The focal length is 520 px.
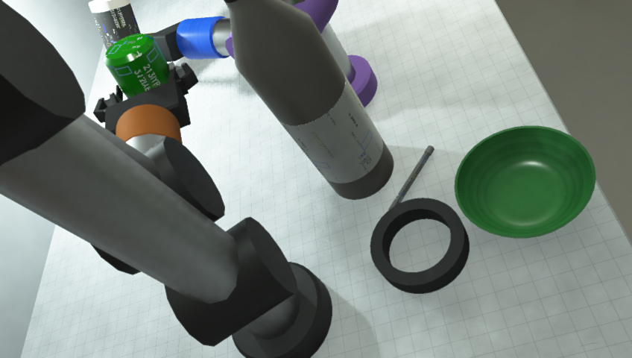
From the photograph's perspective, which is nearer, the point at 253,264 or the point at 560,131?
the point at 253,264

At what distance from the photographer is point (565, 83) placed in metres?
1.575

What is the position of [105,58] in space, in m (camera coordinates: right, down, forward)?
(-0.262, -0.150, 0.642)

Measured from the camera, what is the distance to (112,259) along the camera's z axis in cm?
45.0

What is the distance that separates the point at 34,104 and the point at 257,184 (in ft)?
1.578

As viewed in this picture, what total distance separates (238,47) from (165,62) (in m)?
0.226

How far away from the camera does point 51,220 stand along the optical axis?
35.3 centimetres

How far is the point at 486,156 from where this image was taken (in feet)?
1.896

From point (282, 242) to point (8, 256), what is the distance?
46.9cm

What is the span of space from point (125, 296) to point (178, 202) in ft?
1.310

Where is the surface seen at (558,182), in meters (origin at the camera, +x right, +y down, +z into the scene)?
(0.254, 0.004, 0.540)

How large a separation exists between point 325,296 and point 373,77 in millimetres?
326

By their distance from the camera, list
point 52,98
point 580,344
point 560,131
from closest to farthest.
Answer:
point 52,98 < point 580,344 < point 560,131

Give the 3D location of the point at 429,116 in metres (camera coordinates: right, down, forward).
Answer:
(0.148, -0.081, 0.672)

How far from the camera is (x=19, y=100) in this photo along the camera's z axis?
26.8 centimetres

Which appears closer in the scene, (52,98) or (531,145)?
(52,98)

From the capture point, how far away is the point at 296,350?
0.539 metres

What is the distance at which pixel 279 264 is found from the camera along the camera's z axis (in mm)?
514

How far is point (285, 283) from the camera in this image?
19.40 inches

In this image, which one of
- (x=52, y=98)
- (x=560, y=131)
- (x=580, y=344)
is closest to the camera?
(x=52, y=98)

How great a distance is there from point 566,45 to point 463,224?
134.3 centimetres

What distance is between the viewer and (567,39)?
1.661m

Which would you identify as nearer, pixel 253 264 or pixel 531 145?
pixel 253 264
